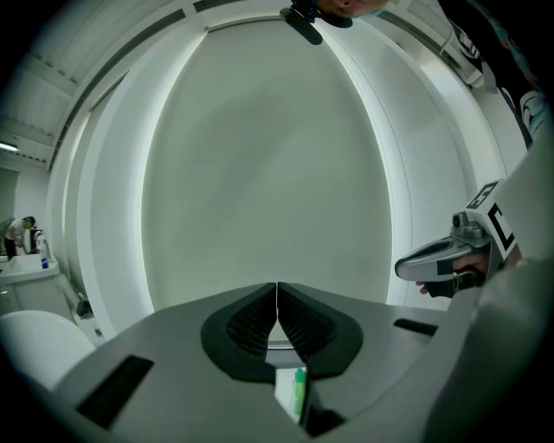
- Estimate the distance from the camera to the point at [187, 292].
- The camera is 0.324 m from the point at [187, 292].
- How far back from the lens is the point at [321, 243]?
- It's 0.310 m away.
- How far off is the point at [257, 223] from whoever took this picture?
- 0.316 m or so.
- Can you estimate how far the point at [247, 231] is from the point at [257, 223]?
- ~0.033 m
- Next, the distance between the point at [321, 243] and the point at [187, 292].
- Estimated: 0.416 m.
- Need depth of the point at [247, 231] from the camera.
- Roughly 0.317 m.
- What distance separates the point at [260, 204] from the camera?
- Maybe 0.316 m.
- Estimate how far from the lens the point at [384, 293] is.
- About 0.300 m from the camera.
